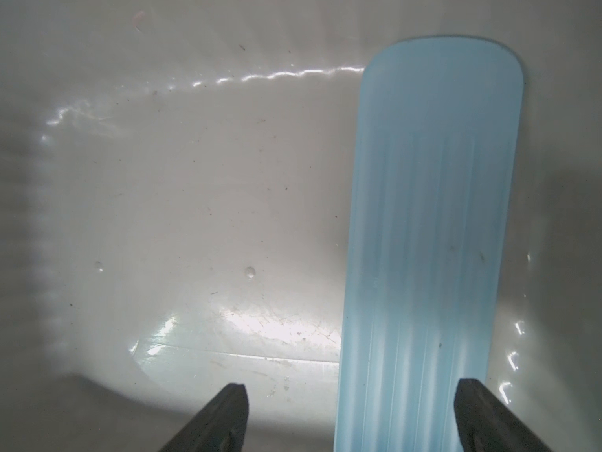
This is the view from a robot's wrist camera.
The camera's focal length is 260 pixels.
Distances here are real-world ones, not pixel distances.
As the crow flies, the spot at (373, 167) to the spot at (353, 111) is 3.4 cm.
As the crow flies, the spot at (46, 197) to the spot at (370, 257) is 21.9 cm.
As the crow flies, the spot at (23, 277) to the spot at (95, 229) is 5.0 cm.
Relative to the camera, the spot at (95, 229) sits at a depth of 19.6 cm.
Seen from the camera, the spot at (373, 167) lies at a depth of 13.2 cm.
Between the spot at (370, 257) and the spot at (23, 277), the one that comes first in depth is the spot at (370, 257).
